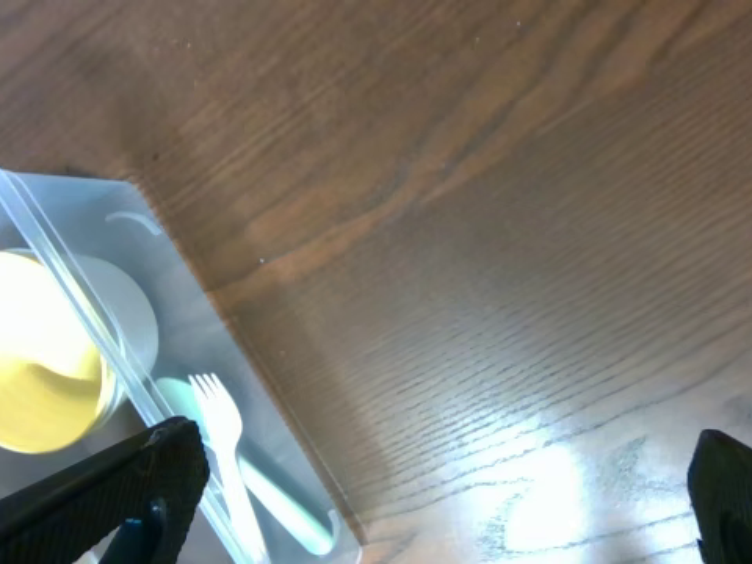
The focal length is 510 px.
distance camera the container at pixel (71,218) -> The depth is 30.2 centimeters.
Tell me whether the container at pixel (71,218) is left or right of the end effector. -> Left!
